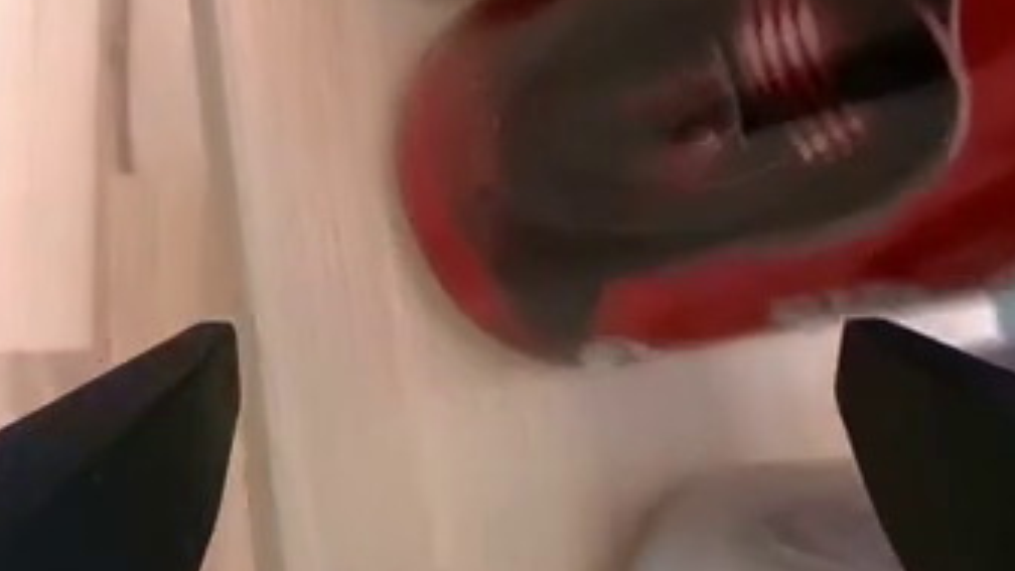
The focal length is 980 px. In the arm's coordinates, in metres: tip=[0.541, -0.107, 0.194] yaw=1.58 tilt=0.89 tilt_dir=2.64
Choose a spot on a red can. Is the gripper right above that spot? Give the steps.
Red can: pixel (992, 19)
Where the gripper would land: (363, 413)
Gap right in the picture ≈ 0.012 m
Gap up in the picture ≈ 0.022 m
Picture right, in the arm's axes = (cos(yaw), sin(yaw)) = (cos(1.58), sin(1.58)) = (-0.009, 1.000)
Picture up, in the arm's axes = (-sin(yaw), cos(yaw)) = (-1.000, -0.009)
Move = gap right × picture right + gap up × picture up = 0.012 × (-0.009, 1.000) + 0.022 × (-1.000, -0.009) = (-0.022, 0.012) m
Goal = tip + move = (0.541, -0.107) + (-0.022, 0.012) = (0.519, -0.095) m
Distance to move = √((-0.022)² + 0.012²) = 0.025 m
Lined up (within 0.02 m)? 0.025 ≥ 0.02, so no
